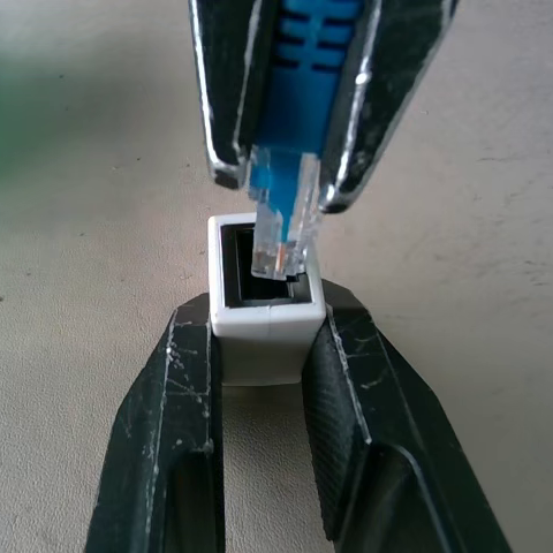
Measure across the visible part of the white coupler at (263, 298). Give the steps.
Real span ~ 1.9 cm
Opposite edges: (209, 300), (324, 297)
Span in the image = sqrt((324 - 209)**2 + (300 - 297)**2) = 115 px
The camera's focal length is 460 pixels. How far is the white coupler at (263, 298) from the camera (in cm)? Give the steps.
Depth = focal length * real span / span in the image = 460 * 1.9 / 115 = 7.6 cm
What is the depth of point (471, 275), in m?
0.11
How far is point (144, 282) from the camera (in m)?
0.11
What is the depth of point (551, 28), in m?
0.16
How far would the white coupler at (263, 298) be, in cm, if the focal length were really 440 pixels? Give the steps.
Depth = focal length * real span / span in the image = 440 * 1.9 / 115 = 7.3 cm
